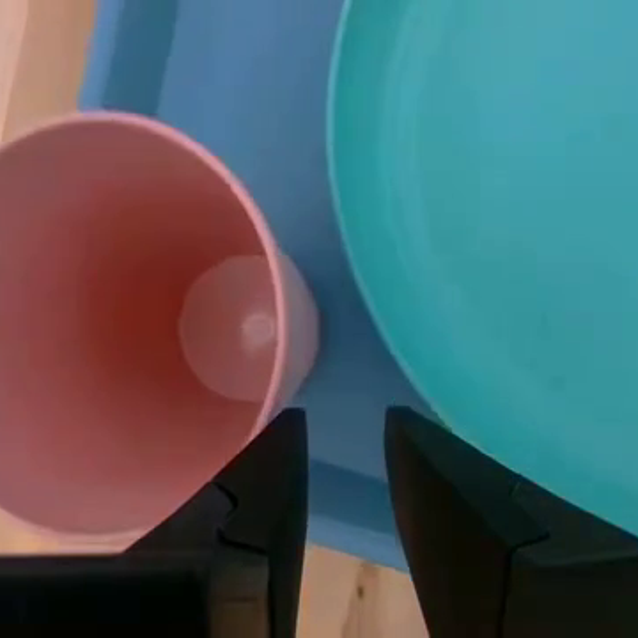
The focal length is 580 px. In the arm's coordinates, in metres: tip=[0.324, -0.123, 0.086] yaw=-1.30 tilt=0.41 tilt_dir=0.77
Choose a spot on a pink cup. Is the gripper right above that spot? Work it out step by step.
Pink cup: pixel (114, 312)
Spot straight below the gripper: (371, 380)
Error right in the picture ≈ -0.075 m
Error up in the picture ≈ 0.024 m
Picture right, in the arm's axes = (cos(yaw), sin(yaw)) = (cos(-1.30), sin(-1.30)) = (0.267, -0.964)
Picture up, in the arm's axes = (-sin(yaw), cos(yaw)) = (0.964, 0.267)
Move = error right × picture right + error up × picture up = -0.075 × (0.267, -0.964) + 0.024 × (0.964, 0.267) = (0.003, 0.079) m
Target = tip + move = (0.324, -0.123) + (0.003, 0.079) = (0.327, -0.044) m
Length of the move = √(0.003² + 0.079²) = 0.079 m
Lined up (within 0.02 m)? 0.079 ≥ 0.02, so no
